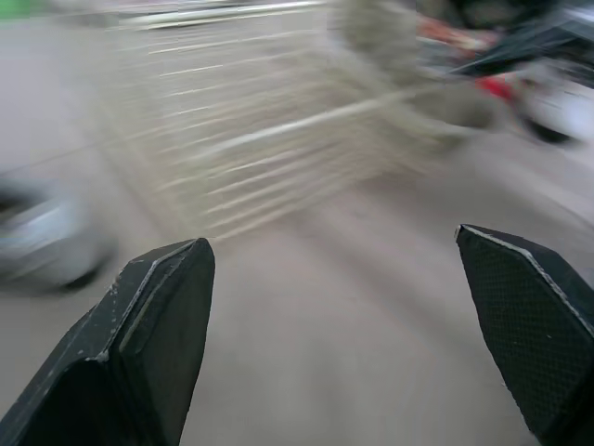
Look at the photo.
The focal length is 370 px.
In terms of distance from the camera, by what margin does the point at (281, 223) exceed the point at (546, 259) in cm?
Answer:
18.4 cm
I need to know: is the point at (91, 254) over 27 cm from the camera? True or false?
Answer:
false
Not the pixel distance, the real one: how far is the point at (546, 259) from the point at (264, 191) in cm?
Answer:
21.7 cm
